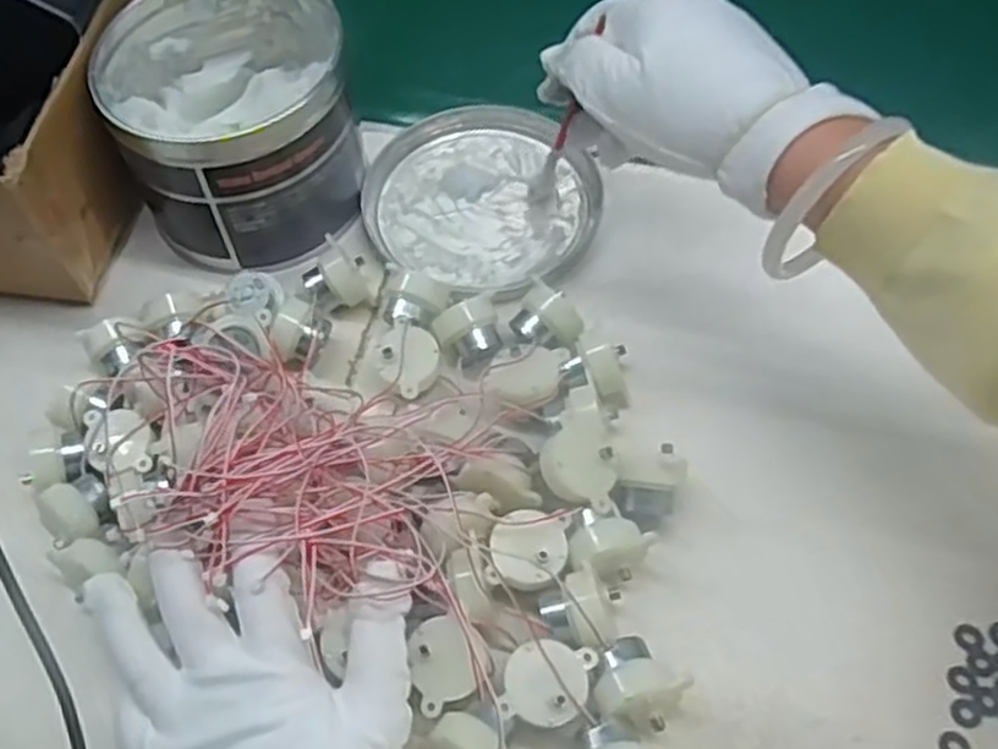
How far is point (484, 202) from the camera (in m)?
0.495
